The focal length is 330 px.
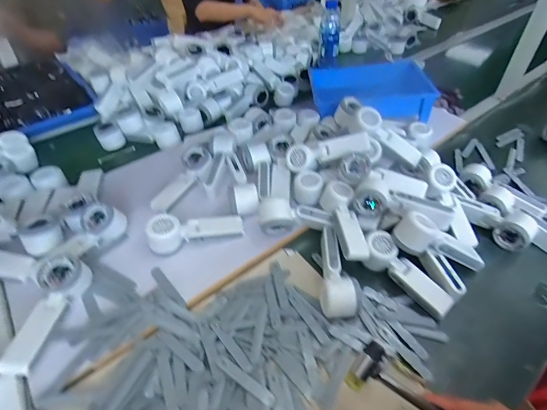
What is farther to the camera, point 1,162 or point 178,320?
point 1,162

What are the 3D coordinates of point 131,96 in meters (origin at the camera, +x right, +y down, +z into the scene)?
(-0.389, -0.300, 0.918)

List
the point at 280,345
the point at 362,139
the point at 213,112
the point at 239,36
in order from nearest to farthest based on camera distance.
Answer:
the point at 280,345
the point at 362,139
the point at 213,112
the point at 239,36

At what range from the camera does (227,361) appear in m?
0.457

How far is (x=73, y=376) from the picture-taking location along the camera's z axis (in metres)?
0.457

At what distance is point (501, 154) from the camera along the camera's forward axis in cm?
76.9

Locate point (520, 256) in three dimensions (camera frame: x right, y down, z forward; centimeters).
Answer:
(45.0, 9.4, 56.9)

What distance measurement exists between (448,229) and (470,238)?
0.047 metres

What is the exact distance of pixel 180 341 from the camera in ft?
1.590

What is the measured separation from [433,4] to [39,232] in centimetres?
181.4

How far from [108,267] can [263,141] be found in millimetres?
388

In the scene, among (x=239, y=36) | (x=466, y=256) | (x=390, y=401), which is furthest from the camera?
(x=239, y=36)

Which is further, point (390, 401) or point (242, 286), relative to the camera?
point (242, 286)

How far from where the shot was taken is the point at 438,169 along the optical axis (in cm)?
60.6

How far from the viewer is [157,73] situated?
2.924ft

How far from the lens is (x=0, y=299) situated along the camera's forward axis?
528 mm

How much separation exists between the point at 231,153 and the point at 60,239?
358 millimetres

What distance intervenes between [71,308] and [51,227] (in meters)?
0.159

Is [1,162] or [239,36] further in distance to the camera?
[239,36]

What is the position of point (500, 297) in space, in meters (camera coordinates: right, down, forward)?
(0.382, 0.156, 0.529)

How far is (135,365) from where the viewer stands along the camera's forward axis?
471mm

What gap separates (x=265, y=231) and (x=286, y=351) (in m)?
0.207

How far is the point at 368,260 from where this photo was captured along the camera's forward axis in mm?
549
